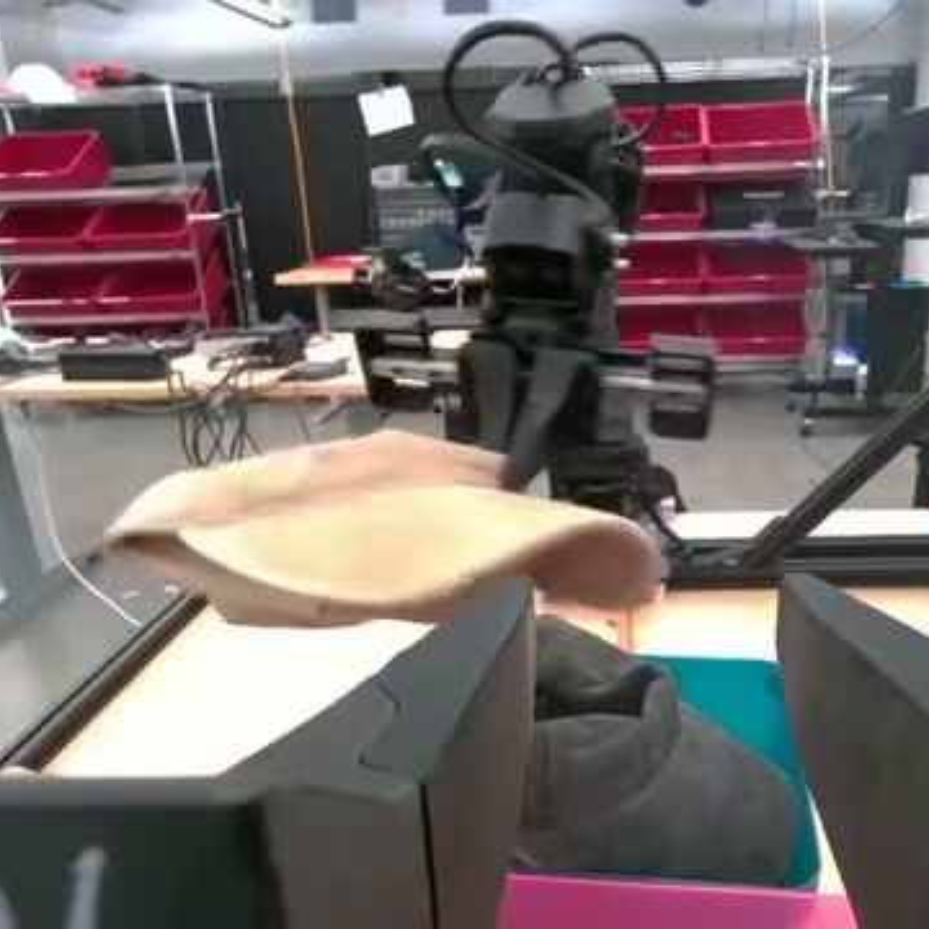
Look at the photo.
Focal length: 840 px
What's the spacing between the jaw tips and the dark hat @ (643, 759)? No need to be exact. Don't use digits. Three hundred eight millimetres
